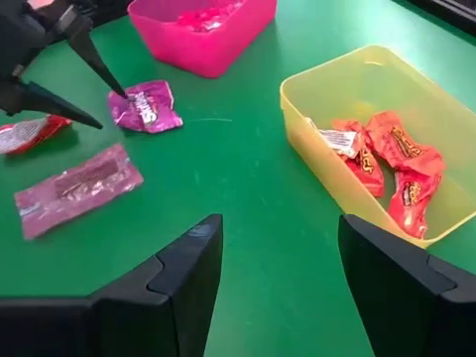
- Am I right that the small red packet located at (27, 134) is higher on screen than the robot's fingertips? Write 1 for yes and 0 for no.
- 1
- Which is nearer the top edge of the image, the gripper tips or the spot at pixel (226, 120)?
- the spot at pixel (226, 120)
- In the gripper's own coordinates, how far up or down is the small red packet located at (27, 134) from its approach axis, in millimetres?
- down: 21 mm
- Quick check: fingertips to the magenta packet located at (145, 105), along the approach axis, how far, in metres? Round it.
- roughly 0.27 m
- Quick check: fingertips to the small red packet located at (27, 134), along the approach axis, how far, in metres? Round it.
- roughly 0.24 m
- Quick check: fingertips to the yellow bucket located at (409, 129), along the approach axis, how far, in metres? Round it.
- roughly 0.23 m
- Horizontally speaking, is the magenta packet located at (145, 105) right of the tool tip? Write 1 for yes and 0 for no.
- 0
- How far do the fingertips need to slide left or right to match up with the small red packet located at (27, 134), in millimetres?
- left: 258 mm
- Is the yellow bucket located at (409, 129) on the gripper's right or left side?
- right
